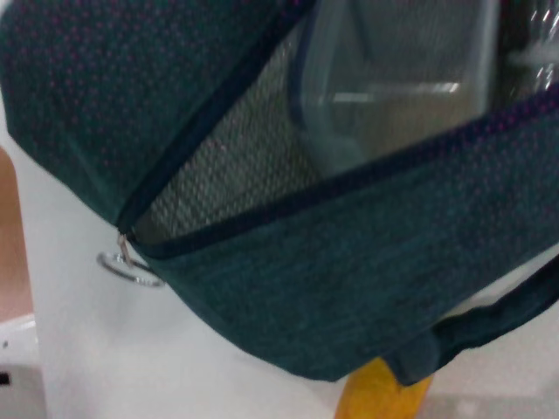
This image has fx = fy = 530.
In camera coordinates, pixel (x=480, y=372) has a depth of 275mm.
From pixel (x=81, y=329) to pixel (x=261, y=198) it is 139mm.
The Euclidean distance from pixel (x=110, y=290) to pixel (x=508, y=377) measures 233mm.
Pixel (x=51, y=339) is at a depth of 329mm.
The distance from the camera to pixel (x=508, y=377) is 273mm.
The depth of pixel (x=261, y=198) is 308mm.
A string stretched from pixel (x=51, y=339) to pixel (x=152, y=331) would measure 64mm.
